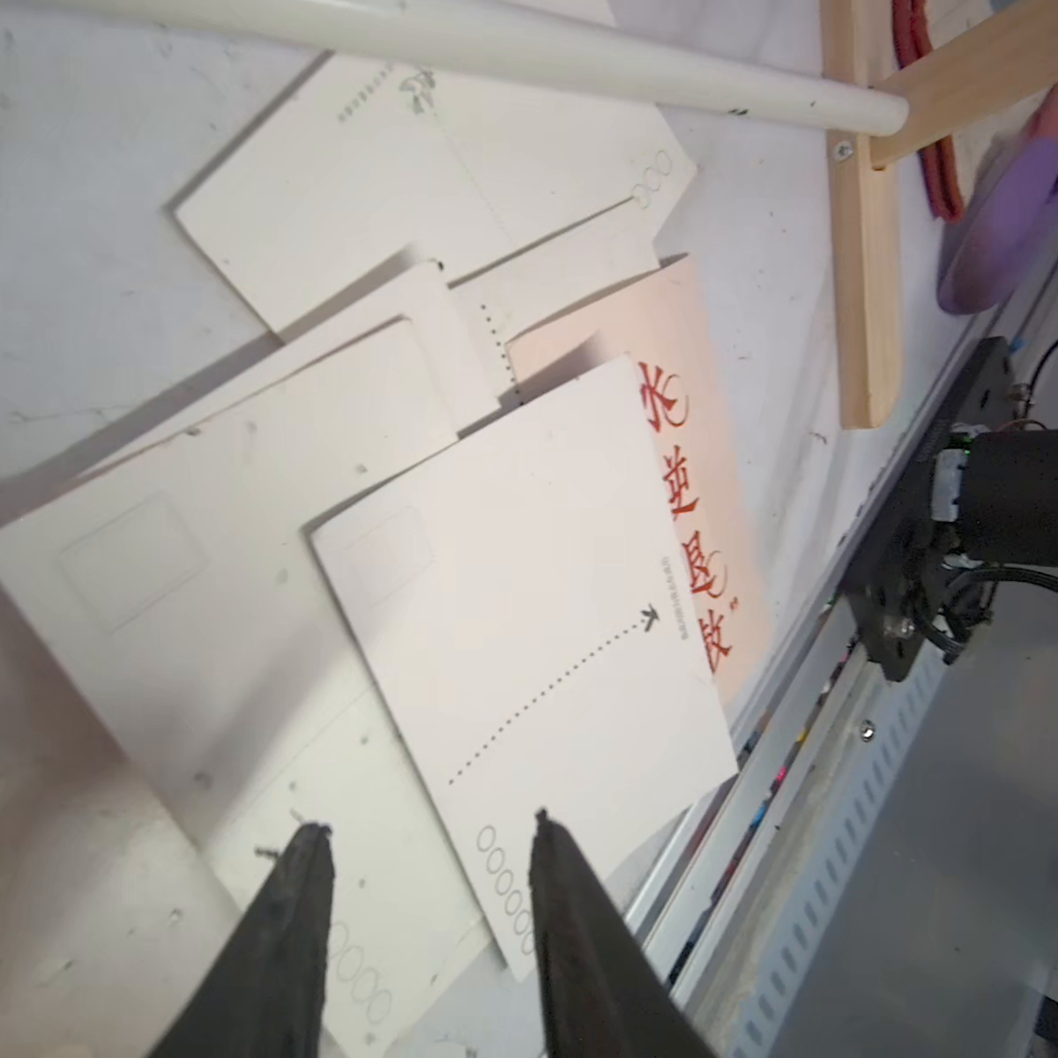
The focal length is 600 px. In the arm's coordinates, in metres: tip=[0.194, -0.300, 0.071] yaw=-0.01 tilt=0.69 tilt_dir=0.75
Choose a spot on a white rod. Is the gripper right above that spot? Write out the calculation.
White rod: pixel (487, 38)
Going straight down, the gripper lands at: (326, 746)
Gap right in the image ~ 0.029 m
Gap up in the image ~ 0.150 m
Image right, in the arm's axes = (cos(yaw), sin(yaw)) = (cos(-0.01), sin(-0.01)) = (1.000, -0.010)
Image up, in the arm's axes = (-sin(yaw), cos(yaw)) = (0.010, 1.000)
Move = gap right * image right + gap up * image up = 0.029 * (1.000, -0.010) + 0.150 * (0.010, 1.000) = (0.031, 0.150) m
Goal = tip + move = (0.194, -0.300) + (0.031, 0.150) = (0.225, -0.150) m
Length of the move = sqrt(0.031**2 + 0.150**2) = 0.153 m
Lined up (within 0.02 m)? 0.153 >= 0.02, so no
